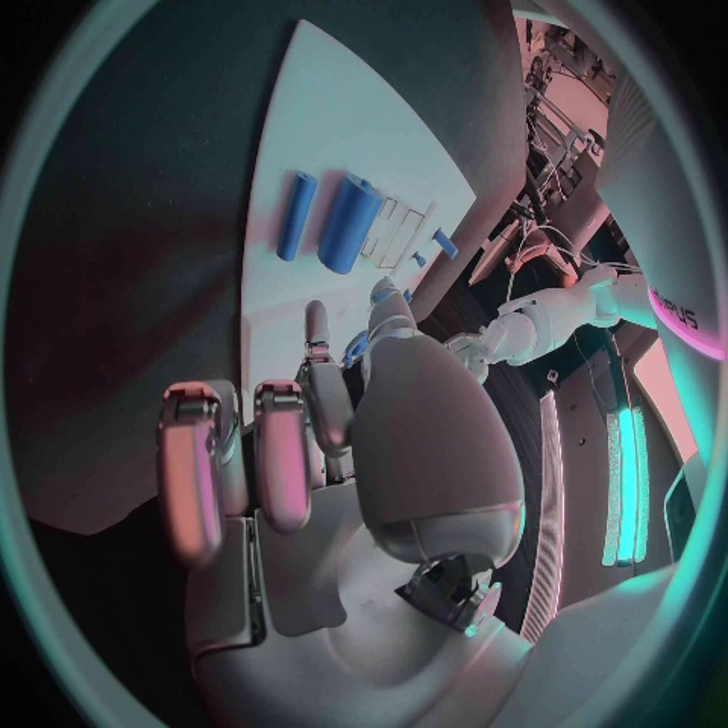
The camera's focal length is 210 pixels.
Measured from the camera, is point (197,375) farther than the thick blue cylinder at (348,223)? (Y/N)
Y
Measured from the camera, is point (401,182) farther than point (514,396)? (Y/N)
N
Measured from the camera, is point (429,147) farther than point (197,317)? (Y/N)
Y
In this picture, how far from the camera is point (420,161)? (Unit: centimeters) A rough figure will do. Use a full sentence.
The depth at point (420,161) is 16cm.
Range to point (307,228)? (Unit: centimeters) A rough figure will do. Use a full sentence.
Point (307,228) is at a depth of 14cm.
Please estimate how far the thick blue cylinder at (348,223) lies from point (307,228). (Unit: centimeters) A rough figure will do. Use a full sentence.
Measured point to point, the thick blue cylinder at (348,223) and point (307,228) are 3cm apart.
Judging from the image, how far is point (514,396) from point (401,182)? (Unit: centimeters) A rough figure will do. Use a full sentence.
A straight line from point (514,396) to point (401,182) would be 238cm long.
